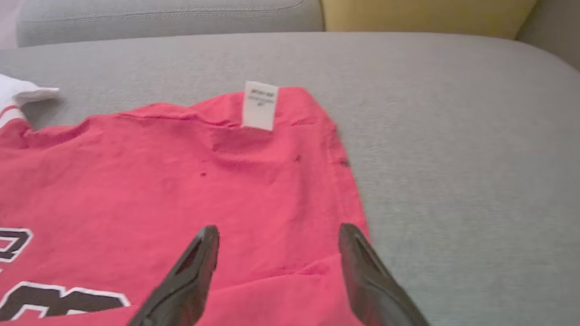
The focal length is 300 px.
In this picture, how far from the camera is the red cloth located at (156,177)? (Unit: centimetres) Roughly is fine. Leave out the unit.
21
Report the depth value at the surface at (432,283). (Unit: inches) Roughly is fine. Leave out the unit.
7
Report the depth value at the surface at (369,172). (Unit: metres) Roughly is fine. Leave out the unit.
0.24
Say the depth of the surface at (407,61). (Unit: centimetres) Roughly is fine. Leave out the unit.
35
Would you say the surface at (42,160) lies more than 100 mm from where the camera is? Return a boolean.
True
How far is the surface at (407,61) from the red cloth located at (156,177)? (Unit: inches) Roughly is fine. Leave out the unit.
11
